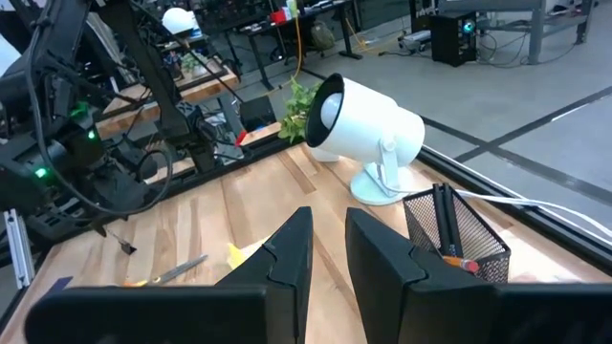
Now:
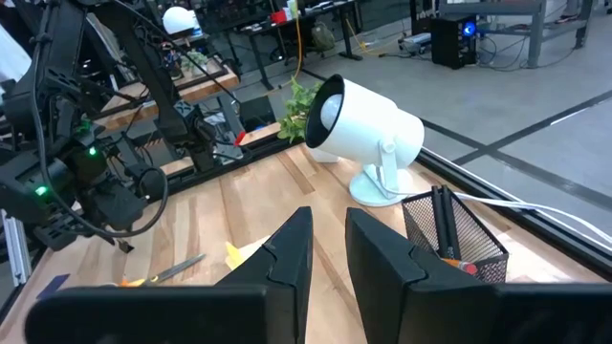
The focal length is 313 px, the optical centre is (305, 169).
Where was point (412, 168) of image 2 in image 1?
[413, 166]
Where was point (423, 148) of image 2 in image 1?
[423, 146]
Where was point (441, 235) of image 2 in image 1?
[443, 233]
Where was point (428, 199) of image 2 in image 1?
[430, 196]
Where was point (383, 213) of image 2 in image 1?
[385, 211]
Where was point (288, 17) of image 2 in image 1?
[287, 17]
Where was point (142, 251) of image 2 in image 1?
[145, 253]
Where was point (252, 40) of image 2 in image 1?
[252, 40]
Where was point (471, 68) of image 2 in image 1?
[472, 65]
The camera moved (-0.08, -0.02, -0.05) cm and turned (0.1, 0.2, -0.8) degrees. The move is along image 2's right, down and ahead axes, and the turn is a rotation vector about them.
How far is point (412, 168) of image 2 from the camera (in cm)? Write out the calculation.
Match in image 1: (413, 166)
Lens distortion: small
With the camera's turn undone = (413, 166) rotated by (-0.1, -0.2, 0.8) degrees = (412, 168)
Disparity in x = 412 − 412 = 0 px, too small to triangulate
Depth ≈ 54.7 cm
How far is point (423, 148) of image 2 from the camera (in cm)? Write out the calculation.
Match in image 1: (423, 146)
Lens distortion: small
With the camera's turn undone = (423, 146) rotated by (-0.1, -0.2, 0.8) degrees = (422, 148)
Disparity in x = 422 − 423 = -1 px, too small to triangulate
Depth ≈ 56.7 cm
